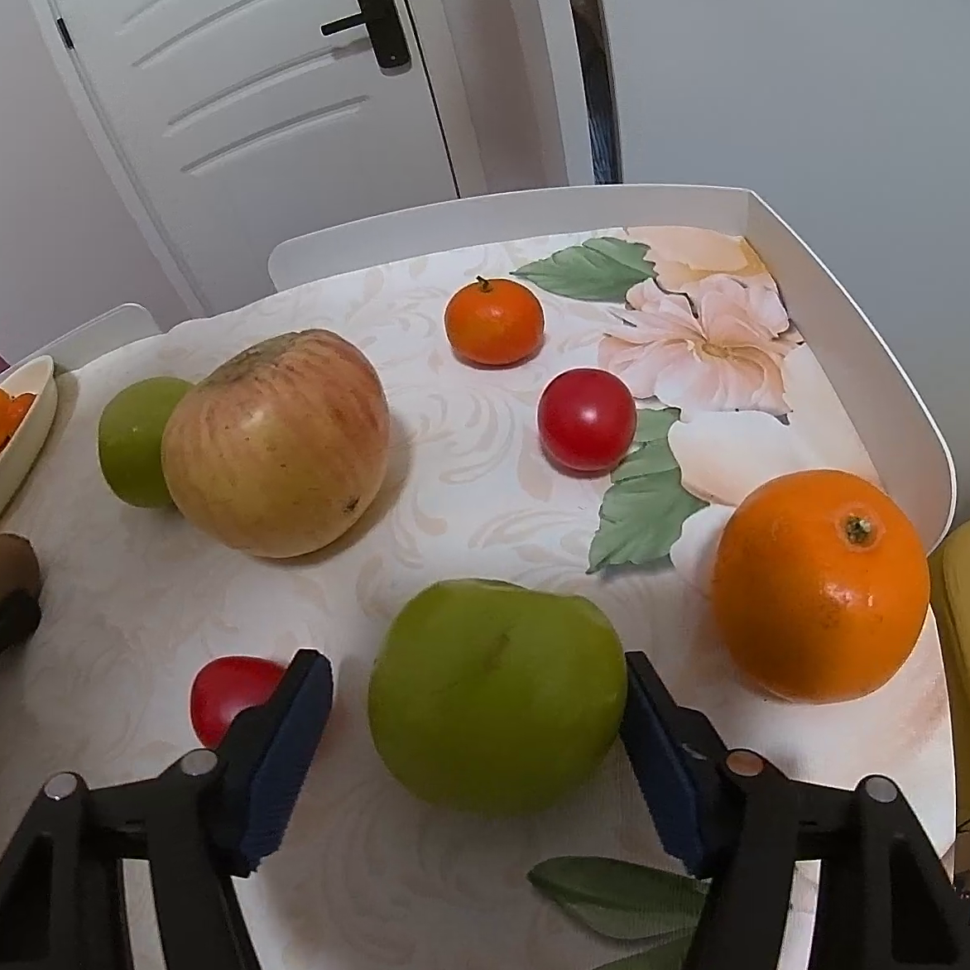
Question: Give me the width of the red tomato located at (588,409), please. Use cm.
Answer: 3.0 cm

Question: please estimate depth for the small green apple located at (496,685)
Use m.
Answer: 0.080 m

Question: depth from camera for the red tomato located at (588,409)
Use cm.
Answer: 14.2 cm

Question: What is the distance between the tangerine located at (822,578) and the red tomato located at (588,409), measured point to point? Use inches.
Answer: 3.2 in

